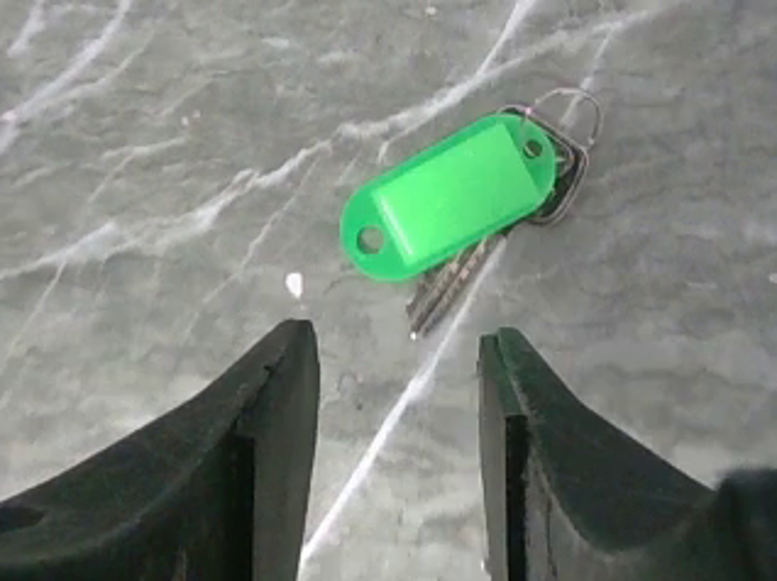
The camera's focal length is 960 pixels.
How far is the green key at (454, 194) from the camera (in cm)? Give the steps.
Real size ~ 4.8 cm
Opposite edges: (348, 253), (549, 142)
Size in pixels = sqrt((549 - 348)**2 + (253 - 142)**2) = 230 px
Distance from the camera = focal length * real size / size in pixels = 960 * 4.8 / 230 = 20.0 cm
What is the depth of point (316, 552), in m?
0.208
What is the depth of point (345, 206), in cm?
20.7
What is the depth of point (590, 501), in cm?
7.6
